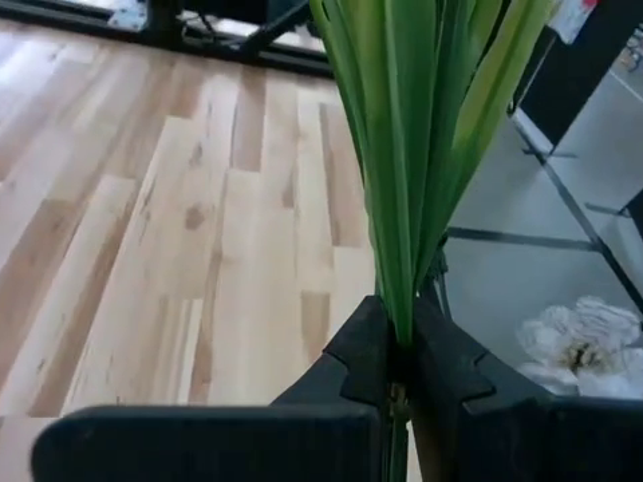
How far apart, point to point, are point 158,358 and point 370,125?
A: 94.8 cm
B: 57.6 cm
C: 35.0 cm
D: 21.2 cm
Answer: C
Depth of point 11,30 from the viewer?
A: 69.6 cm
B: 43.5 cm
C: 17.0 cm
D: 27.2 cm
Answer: A
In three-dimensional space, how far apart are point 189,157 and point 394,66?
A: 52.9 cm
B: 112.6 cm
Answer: A
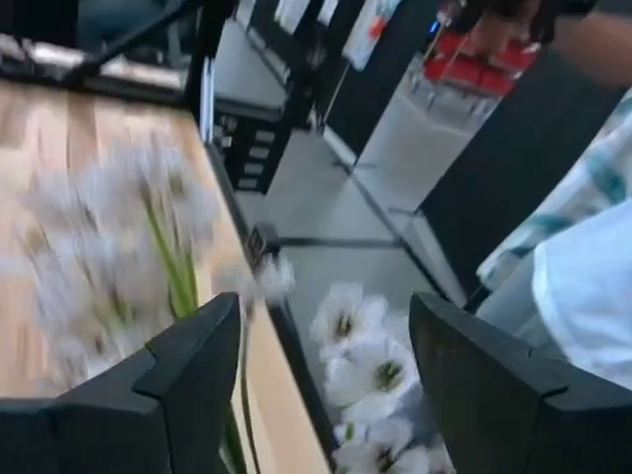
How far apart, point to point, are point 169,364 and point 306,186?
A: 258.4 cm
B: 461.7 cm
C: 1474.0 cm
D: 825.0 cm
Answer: A
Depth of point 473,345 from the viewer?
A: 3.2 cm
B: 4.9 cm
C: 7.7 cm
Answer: C
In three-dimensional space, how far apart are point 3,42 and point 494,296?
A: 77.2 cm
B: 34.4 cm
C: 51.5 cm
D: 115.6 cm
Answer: D
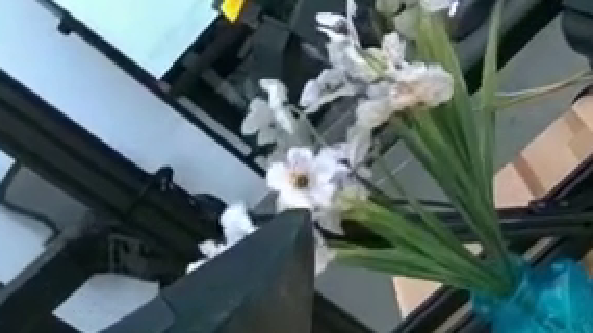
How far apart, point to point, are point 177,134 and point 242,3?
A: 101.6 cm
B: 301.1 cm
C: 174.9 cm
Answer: B
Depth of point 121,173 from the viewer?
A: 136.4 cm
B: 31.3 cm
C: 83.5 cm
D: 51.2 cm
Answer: D
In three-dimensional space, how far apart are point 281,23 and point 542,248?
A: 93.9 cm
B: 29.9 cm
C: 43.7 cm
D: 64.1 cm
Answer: B
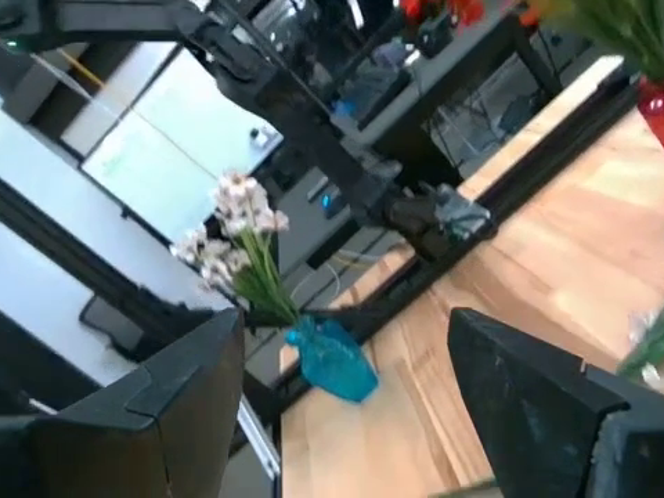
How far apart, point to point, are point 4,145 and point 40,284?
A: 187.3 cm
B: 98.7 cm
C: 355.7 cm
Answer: B
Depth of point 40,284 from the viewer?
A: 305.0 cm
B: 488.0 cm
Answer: A
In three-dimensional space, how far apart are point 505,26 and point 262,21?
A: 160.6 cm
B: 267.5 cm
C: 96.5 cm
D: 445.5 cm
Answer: B
